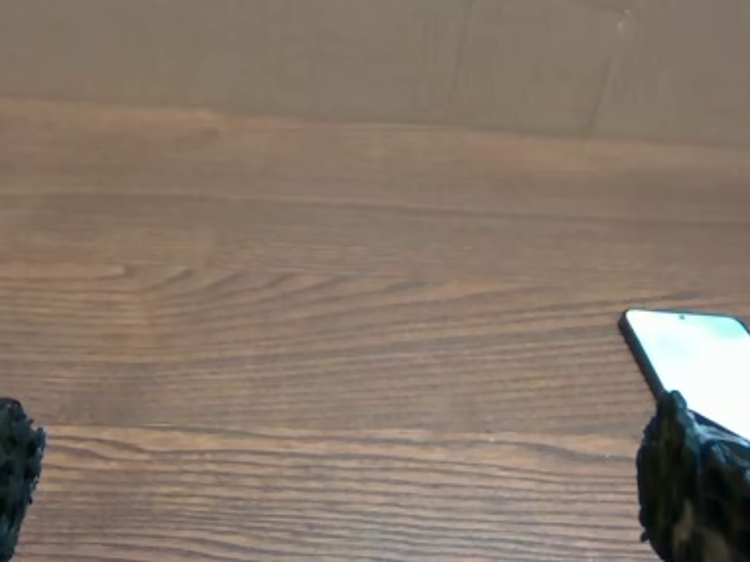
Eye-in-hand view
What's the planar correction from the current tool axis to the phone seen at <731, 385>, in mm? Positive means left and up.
-207, -164

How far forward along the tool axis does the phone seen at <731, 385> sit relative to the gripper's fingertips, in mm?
195

